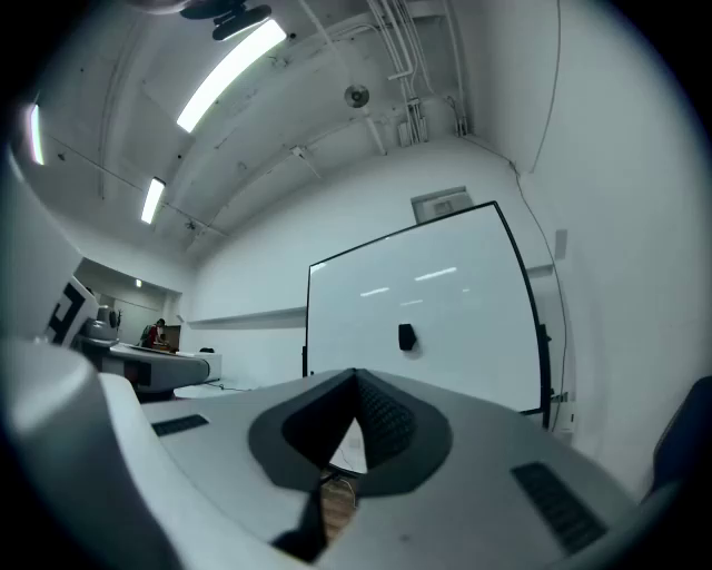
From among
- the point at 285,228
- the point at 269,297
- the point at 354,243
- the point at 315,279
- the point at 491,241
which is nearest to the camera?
the point at 491,241

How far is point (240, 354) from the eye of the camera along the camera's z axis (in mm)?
1695

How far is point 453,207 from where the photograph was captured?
115.5 cm

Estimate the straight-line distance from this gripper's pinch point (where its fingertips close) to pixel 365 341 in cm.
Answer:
74.5

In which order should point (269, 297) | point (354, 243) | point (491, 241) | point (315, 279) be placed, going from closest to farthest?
point (491, 241) → point (315, 279) → point (354, 243) → point (269, 297)

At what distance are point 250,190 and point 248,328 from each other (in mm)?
1878

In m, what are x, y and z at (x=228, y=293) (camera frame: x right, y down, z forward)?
(-1.775, 0.137, 1.980)

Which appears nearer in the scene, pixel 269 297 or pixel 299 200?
pixel 269 297

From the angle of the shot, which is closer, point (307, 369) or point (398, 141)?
point (307, 369)

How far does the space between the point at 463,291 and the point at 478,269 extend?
11.3 centimetres

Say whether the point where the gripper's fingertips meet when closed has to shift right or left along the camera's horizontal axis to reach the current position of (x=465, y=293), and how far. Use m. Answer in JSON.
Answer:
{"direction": "right", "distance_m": 0.450}

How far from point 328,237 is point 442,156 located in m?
1.384

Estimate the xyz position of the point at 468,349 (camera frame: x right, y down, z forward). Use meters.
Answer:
(0.430, 0.254, 0.557)

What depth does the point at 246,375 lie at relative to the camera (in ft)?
5.107

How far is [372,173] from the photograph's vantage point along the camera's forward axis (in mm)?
1583

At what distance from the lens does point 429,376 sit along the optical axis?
605mm

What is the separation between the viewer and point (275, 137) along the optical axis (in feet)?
4.997

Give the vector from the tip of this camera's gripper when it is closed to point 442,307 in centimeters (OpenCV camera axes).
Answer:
(36.3, 5.0, 55.2)

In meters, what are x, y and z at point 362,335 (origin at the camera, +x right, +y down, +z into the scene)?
(0.023, 0.265, 0.830)

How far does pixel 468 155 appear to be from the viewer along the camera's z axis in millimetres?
1200

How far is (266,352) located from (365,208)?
1713 millimetres

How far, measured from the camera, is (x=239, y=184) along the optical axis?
2004 mm

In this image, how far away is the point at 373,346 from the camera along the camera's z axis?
78.1 cm

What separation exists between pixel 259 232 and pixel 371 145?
181.4cm

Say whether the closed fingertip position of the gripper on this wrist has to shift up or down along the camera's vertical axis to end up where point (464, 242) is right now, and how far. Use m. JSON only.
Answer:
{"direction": "up", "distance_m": 0.239}

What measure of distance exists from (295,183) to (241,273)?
139.7cm

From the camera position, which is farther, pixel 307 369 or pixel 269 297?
pixel 269 297
